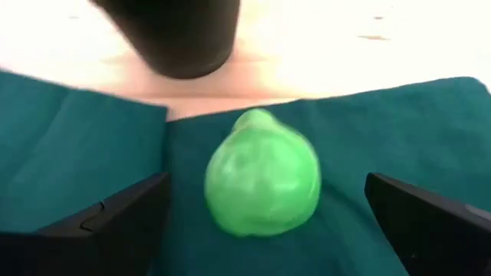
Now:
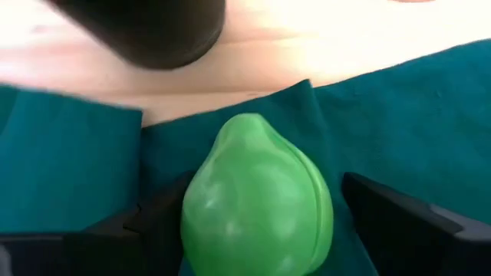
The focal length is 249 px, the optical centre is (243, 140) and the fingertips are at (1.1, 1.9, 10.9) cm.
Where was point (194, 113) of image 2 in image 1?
[210, 112]
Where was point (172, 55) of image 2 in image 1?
[193, 66]
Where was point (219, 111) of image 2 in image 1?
[230, 112]
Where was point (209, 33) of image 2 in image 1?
[223, 51]
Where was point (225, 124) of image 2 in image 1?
[241, 116]
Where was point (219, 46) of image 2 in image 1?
[229, 64]
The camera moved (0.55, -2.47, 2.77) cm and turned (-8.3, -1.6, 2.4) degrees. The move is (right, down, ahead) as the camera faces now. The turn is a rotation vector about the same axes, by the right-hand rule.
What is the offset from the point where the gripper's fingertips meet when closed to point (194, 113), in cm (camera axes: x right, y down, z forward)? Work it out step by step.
Same point in image 1: (210, 112)
Lens distortion: small
Without the rotation = (210, 112) rotated by (8.3, 1.6, -2.4) degrees = (214, 76)
Parallax in y = 76 − 113 = -37 px
Pixels from centre = 76 − 140 = -64 px
Depth = (focal length × move down − pixels from centre × move ahead) / parallax = (249 × (-2.47) − (-64) × 2.77) / (-37) = (-615.03 − (-177.28)) / (-37) = -437.75 / (-37) = 11.8 cm
Right of the camera = (x − centre x) × depth / focal length = (194 − 243) × 11.8 / 249 = -2.3 cm
Down from the camera = (y − centre y) × depth / focal length = (113 − 140) × 11.8 / 249 = -1.3 cm
Offset = (right, down, depth) − fingertips = (-2.3, -1.3, 11.8) − (1.1, 1.9, 10.9) = (-3.4, -3.2, 0.9) cm
If I closed now, would that point be between the fingertips? no
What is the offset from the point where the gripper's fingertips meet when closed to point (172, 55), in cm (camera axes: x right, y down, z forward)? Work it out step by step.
Same point in image 1: (193, 66)
Lens distortion: small
Without the rotation = (193, 66) rotated by (8.3, 1.6, -2.4) degrees = (194, 27)
Parallax in y = 27 − 55 = -28 px
Pixels from centre = 27 − 140 = -113 px
Depth = (focal length × move down − pixels from centre × move ahead) / parallax = (249 × (-2.47) − (-113) × 2.77) / (-28) = (-615.03 − (-313.01)) / (-28) = -302.02 / (-28) = 10.8 cm
Right of the camera = (x − centre x) × depth / focal length = (172 − 243) × 10.8 / 249 = -3.1 cm
Down from the camera = (y − centre y) × depth / focal length = (55 − 140) × 10.8 / 249 = -3.7 cm
Offset = (right, down, depth) − fingertips = (-3.1, -3.7, 10.8) − (1.1, 1.9, 10.9) = (-4.2, -5.6, -0.1) cm
If I closed now, would that point be between the fingertips? no
